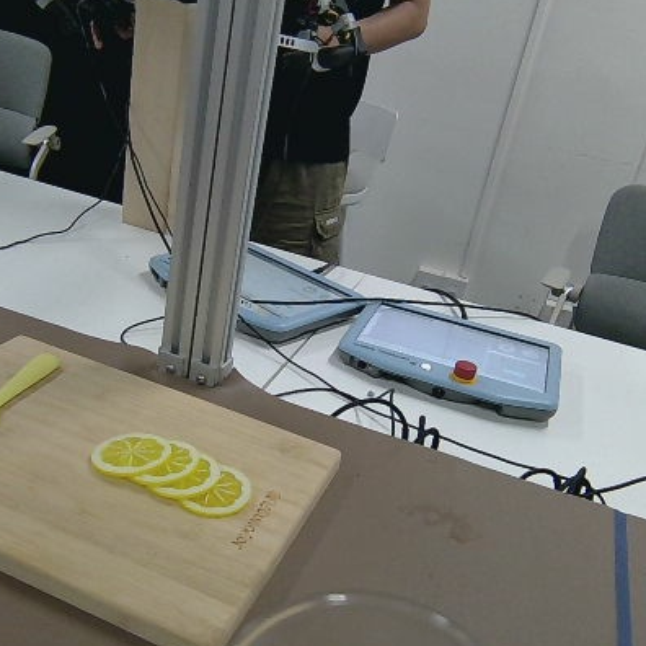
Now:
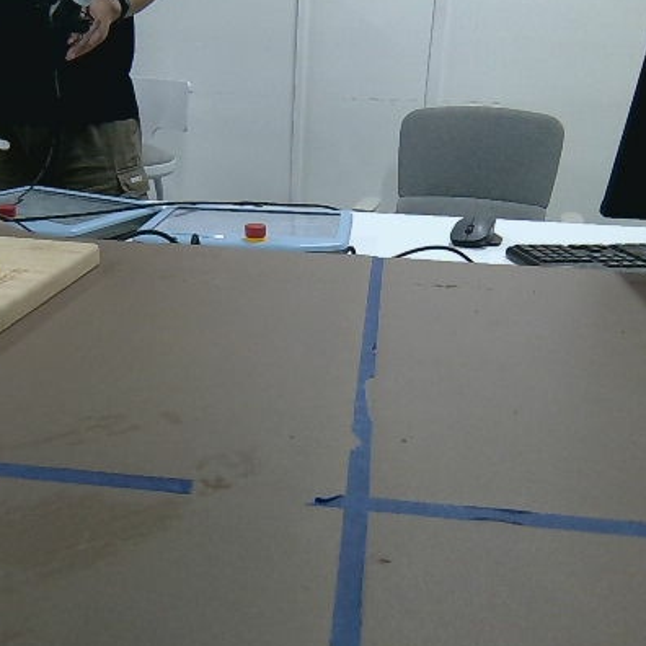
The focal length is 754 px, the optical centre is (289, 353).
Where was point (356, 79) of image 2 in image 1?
[570, 131]
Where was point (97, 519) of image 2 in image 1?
out of view
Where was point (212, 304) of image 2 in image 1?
[456, 576]
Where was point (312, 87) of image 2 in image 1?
[521, 130]
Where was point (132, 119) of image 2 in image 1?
[342, 163]
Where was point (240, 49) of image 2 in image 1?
[454, 79]
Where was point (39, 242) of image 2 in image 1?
[286, 436]
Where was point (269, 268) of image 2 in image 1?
[509, 509]
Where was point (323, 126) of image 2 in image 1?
[523, 172]
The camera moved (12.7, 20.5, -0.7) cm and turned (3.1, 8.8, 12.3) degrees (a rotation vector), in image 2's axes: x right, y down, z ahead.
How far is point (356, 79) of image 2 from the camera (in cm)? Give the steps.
In image 1: (570, 131)
Lens distortion: small
Without the rotation = (570, 131) rotated by (-3.1, -8.8, -12.3) degrees = (396, 143)
Disparity in y = 143 - 79 = 64 px
Pixels from centre = 143 - 353 = -210 px
Depth = (focal length * move down - pixels from centre * move ahead) / disparity = (754 * 20.5 - (-210) * (-0.7)) / 64 = (15457 - 147) / 64 = 15310 / 64 = 239.2 cm
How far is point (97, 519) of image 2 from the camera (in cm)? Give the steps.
In image 1: out of view, so can't triangulate
Estimated depth ≈ 30.4 cm
